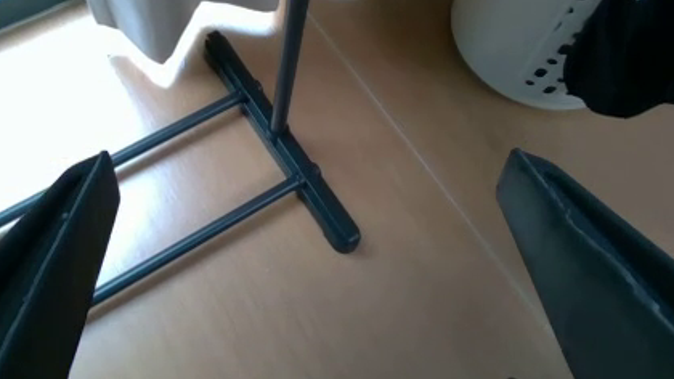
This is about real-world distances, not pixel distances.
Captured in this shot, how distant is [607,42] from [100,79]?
687 millimetres

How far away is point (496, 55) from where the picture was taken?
82.4 centimetres

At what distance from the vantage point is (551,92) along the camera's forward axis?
836 millimetres

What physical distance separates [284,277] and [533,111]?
19.49 inches

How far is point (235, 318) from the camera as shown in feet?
2.301

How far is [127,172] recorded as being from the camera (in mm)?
741

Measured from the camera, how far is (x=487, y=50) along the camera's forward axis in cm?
83.8

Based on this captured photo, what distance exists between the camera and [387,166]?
0.824 meters

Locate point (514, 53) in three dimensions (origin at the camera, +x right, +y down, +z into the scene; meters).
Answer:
(0.251, -0.196, 0.793)

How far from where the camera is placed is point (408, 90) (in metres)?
0.882

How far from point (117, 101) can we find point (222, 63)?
0.571 feet

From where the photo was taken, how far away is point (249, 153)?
2.599 feet

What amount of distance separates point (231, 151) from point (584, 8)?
0.491 metres

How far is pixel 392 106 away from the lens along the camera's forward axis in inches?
34.09

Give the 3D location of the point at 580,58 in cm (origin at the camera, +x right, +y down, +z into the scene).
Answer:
(27.6, -15.1, 64.2)

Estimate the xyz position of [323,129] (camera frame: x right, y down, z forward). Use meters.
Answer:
(-0.024, -0.095, 0.830)

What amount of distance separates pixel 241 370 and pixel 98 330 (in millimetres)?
196

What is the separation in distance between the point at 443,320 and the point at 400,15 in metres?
0.522
